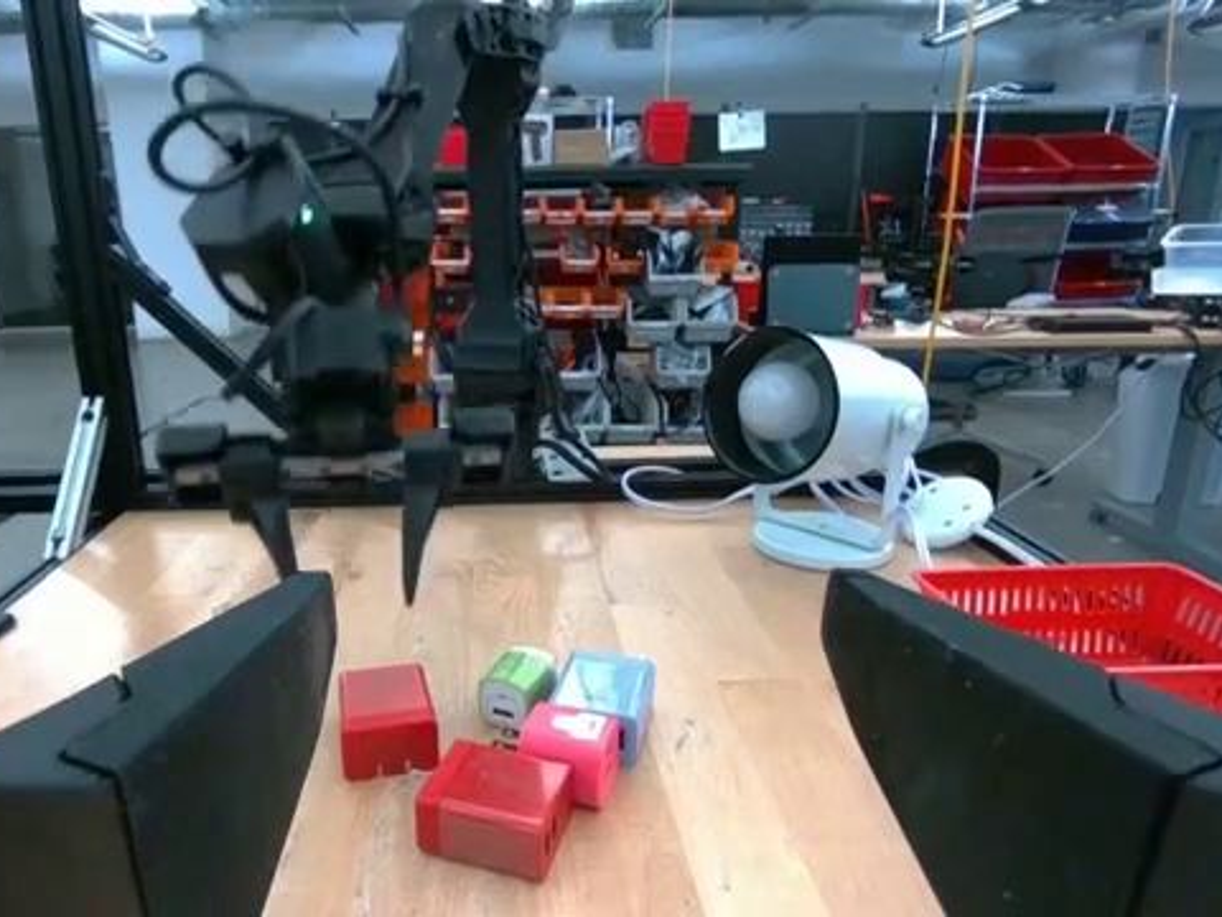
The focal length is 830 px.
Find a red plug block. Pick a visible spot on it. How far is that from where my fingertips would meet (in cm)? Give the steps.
Where the fingertips would meet: pixel (578, 599), depth ≈ 10.9 cm
Red plug block: pixel (388, 717), depth ≈ 38.4 cm
Ahead = object depth - fingertip depth = 38.4 - 10.9 = 27.5 cm
Right of the fingertips ≈ -6.2 cm
Down from the fingertips ≈ 10.2 cm
Distance = sqrt(ahead^2 + right^2 + down^2) = sqrt(27.5^2 + (-6.2)^2 + 10.2^2) = 30.0 cm
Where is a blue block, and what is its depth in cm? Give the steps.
Location: (609, 678)
Edge pixels: (553, 700), (651, 714)
Size in pixels = sqrt((651 - 553)^2 + (714 - 700)^2) = 99 px
True size ≈ 4.7 cm
Depth = focal length * true size / size in pixels = 830 * 4.7 / 99 = 39.4 cm
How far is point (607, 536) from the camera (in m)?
0.661
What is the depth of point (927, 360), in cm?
211.1
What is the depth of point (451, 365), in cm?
71.4
